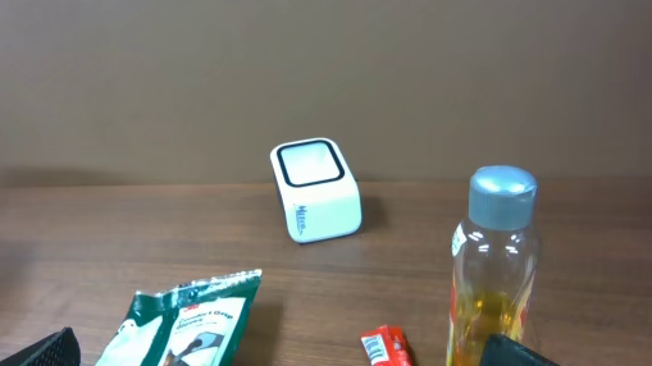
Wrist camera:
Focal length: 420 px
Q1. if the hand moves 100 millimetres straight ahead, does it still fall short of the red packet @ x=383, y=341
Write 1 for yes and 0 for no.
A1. 1

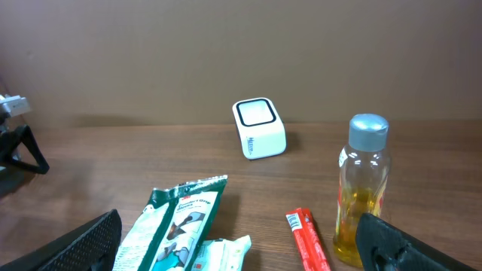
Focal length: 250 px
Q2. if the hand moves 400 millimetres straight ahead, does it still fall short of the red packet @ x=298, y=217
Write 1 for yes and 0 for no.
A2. 0

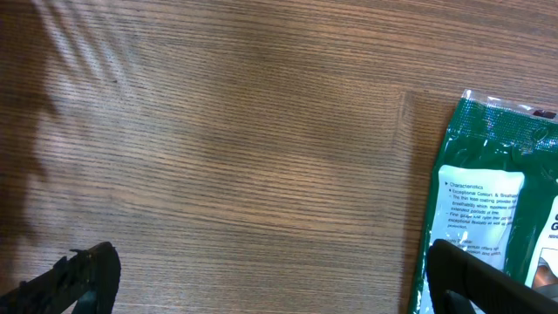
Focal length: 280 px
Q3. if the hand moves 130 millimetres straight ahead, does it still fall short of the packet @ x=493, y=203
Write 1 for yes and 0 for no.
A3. 0

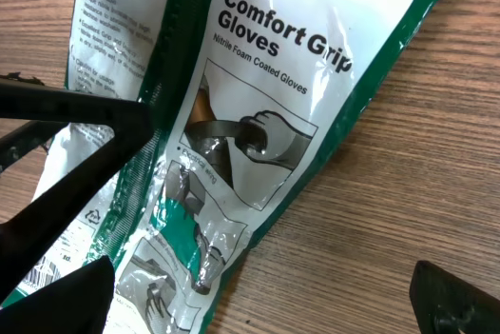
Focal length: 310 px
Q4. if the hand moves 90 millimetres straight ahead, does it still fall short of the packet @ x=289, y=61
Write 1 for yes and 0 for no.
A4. 0

